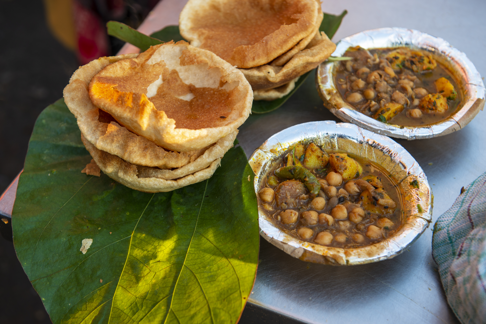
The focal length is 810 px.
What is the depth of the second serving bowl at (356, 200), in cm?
59.6
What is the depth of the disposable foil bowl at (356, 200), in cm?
59.6
